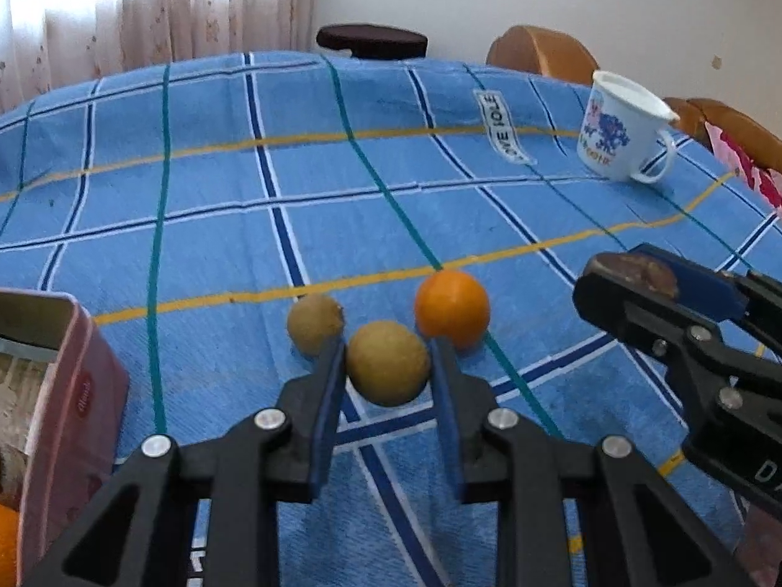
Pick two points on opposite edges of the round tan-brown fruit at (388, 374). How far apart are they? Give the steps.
True size: about 2.7 cm
Endpoints: (388, 320), (388, 406)
Size in pixels = 406 - 320 = 86 px
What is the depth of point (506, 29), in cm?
198.7
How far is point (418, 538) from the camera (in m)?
0.105
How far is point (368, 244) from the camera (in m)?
0.220
